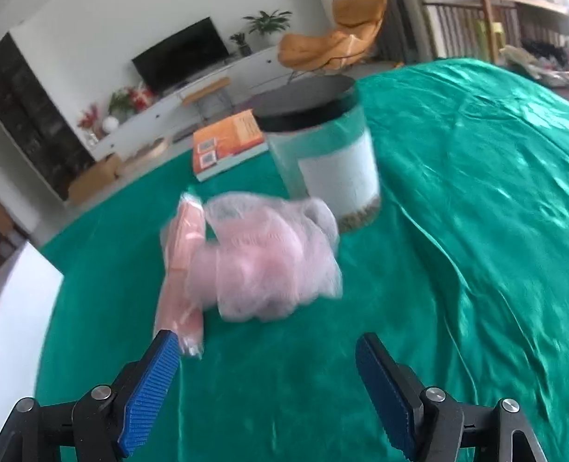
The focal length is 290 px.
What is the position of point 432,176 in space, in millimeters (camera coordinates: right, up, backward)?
(154, 59, -267)

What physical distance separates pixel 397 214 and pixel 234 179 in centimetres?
23.4

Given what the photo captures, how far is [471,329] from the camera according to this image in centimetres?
15.5

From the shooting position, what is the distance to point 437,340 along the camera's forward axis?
160 millimetres

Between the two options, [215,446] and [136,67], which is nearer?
[215,446]

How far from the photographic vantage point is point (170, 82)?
246.4cm

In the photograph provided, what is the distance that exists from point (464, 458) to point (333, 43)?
1.893 m

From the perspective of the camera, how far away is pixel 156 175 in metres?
0.545

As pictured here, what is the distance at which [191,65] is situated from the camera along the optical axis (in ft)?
7.864

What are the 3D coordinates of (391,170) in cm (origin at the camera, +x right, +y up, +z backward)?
(11.6, 6.8, -29.4)

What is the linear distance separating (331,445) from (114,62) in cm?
325.8

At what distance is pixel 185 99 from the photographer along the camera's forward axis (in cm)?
231.5

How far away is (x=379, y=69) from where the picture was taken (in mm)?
2071

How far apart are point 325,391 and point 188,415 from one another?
10.6 centimetres

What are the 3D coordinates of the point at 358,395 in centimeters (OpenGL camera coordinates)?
(4.8, -10.1, -15.5)

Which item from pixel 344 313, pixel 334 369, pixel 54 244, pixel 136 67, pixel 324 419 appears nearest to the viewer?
pixel 324 419

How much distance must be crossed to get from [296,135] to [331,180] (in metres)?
0.040

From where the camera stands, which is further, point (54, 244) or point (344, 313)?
point (54, 244)

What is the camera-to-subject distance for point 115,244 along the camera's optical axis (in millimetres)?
415

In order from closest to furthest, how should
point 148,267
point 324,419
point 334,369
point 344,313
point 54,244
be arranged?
point 324,419, point 334,369, point 344,313, point 148,267, point 54,244

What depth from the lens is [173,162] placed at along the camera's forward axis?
561 millimetres

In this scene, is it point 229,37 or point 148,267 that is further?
point 229,37

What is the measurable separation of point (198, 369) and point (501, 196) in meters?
0.317
